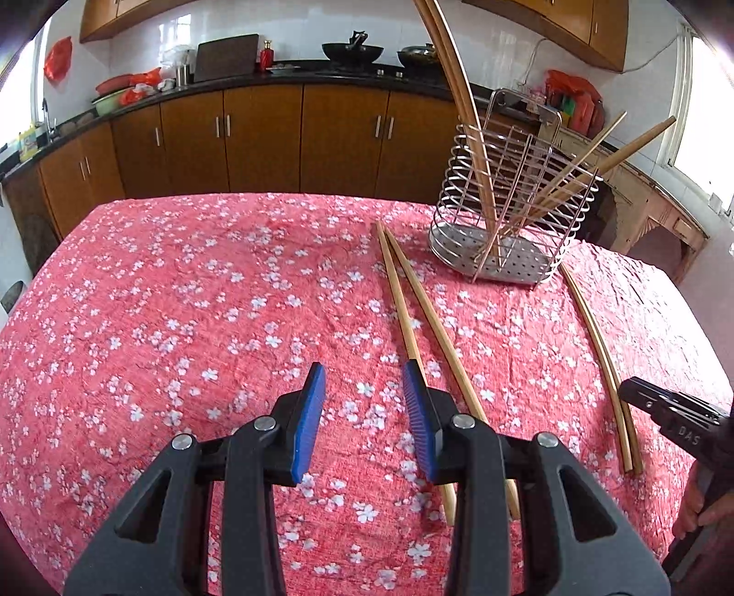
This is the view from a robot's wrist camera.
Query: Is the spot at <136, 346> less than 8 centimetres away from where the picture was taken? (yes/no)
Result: no
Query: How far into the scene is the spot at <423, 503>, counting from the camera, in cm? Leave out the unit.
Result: 11.3
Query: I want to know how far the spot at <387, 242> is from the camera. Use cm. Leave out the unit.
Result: 26.4
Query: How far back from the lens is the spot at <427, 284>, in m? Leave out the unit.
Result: 0.229
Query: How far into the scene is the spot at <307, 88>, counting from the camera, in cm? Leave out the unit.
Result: 95.3
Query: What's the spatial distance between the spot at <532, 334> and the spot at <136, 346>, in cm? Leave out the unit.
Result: 30.4
